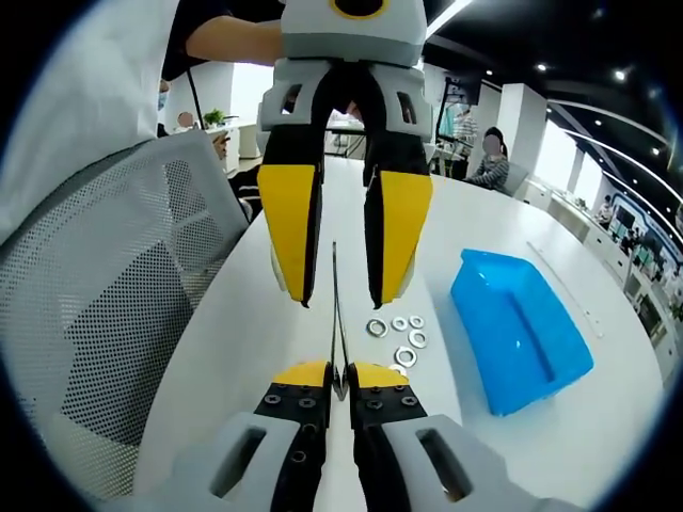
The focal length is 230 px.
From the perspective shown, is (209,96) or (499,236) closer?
(499,236)

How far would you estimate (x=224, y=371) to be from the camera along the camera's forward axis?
0.134 metres

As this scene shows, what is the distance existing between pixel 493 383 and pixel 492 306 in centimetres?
6.5

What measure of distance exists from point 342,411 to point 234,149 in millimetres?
3709

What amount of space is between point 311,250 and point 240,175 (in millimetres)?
961

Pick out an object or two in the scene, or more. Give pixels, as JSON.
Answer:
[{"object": "grey mesh-patterned chair", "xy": [97, 300]}]

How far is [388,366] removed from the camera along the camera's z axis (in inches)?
6.15

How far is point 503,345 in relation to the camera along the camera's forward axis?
0.133 metres

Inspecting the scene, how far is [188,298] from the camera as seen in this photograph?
0.666 feet

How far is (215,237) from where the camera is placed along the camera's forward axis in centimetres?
25.8

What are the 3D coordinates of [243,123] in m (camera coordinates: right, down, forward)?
(-1.777, -2.467, 3.212)

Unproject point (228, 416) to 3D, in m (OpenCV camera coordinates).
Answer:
(-0.075, 0.102, 0.108)

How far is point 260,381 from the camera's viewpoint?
0.135m

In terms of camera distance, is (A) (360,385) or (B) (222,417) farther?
(B) (222,417)

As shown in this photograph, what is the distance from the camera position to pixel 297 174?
71 millimetres

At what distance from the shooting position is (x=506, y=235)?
0.405 meters

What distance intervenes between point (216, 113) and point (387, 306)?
13.015ft
